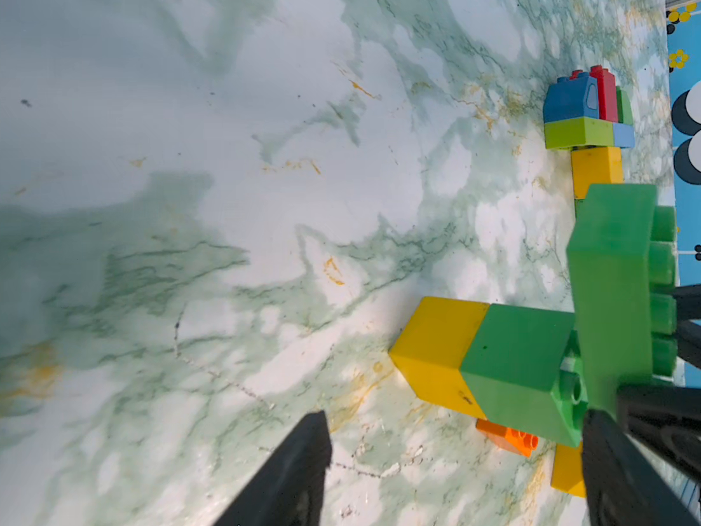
the point at 206,95 distance to camera: 14.1 cm
camera distance the point at 145,300 minus the held brick seen at 610,290: 4.0 cm
the point at 215,100 depth value: 14.2 cm
the point at 467,477 depth value: 23.6 cm
depth margin the point at 440,437 over the point at 335,384: 4.1 cm
the point at 658,177 depth: 50.5 cm
